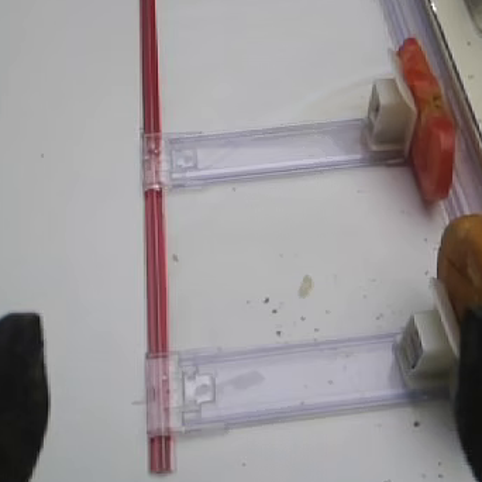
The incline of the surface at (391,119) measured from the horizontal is 89°.
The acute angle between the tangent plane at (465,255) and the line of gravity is 4°.
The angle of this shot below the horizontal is 60°.
